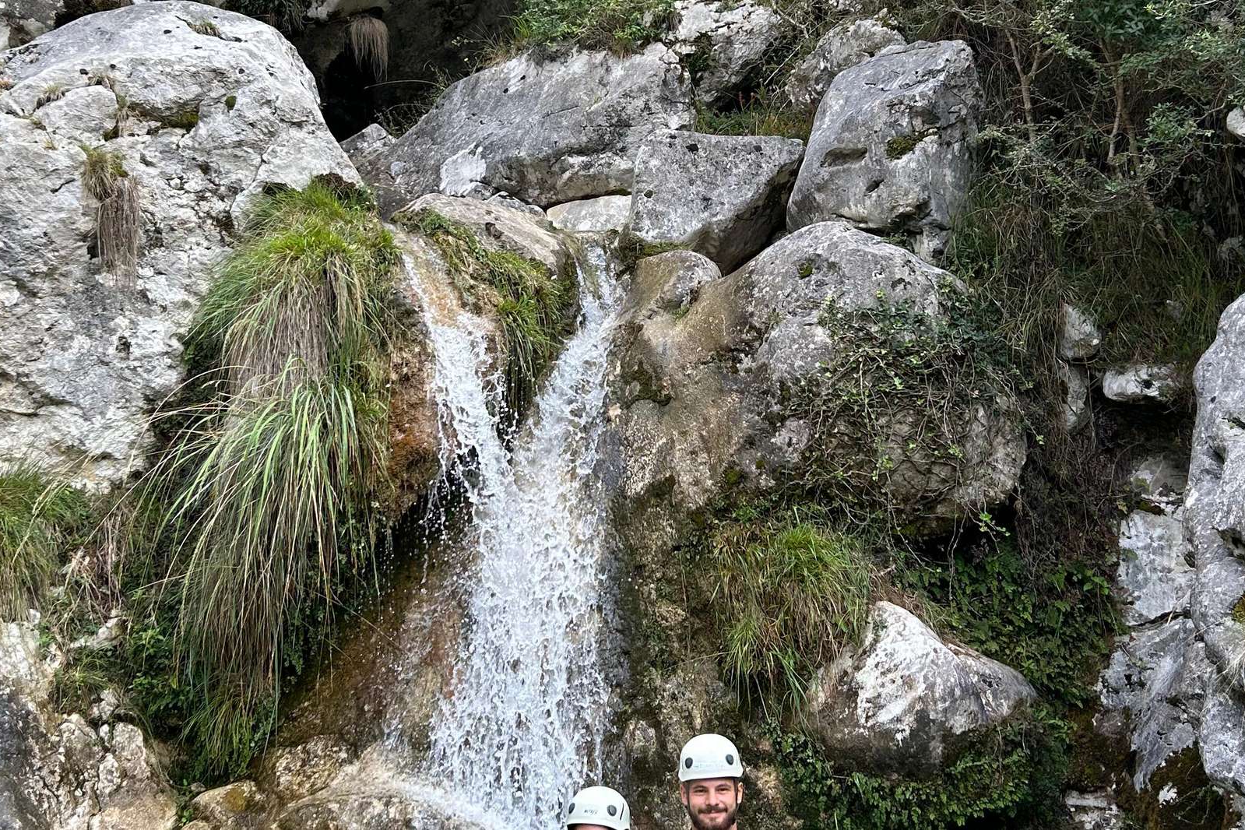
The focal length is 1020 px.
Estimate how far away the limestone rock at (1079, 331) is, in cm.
585.9
